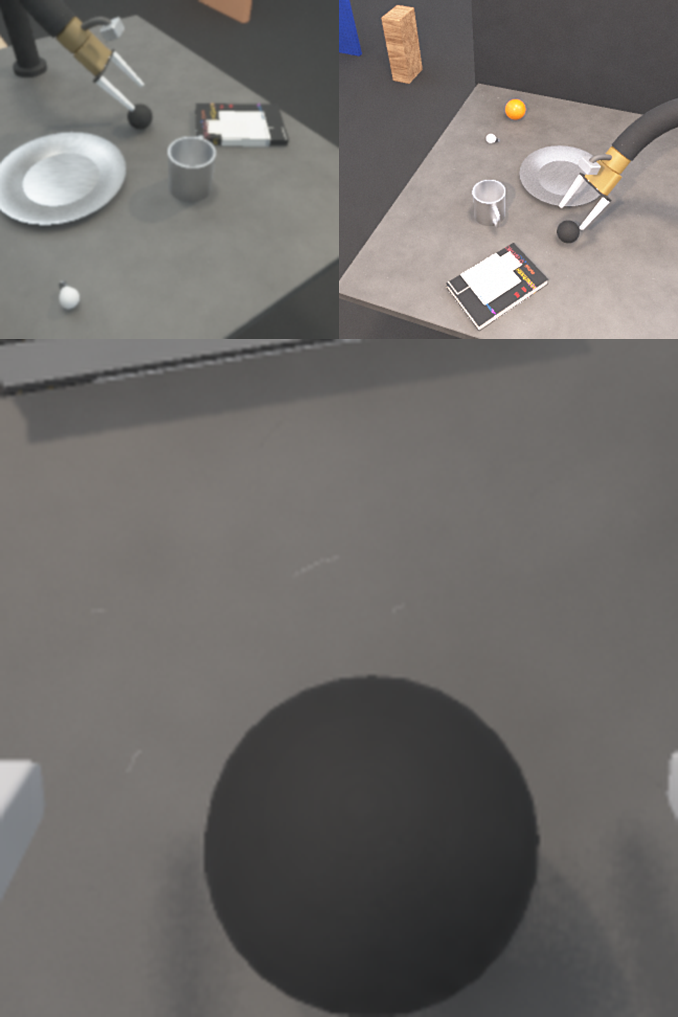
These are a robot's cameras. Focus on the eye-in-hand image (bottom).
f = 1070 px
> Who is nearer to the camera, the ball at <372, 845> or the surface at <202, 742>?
I'd say the ball at <372, 845>.
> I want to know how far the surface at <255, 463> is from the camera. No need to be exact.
24 centimeters, roughly.
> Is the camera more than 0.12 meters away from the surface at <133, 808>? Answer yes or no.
yes
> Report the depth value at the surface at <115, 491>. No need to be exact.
Roughly 24 centimeters.
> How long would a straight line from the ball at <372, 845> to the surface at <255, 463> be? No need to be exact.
Close to 12 centimeters.
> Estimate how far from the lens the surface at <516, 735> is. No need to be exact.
It's about 22 centimeters away.
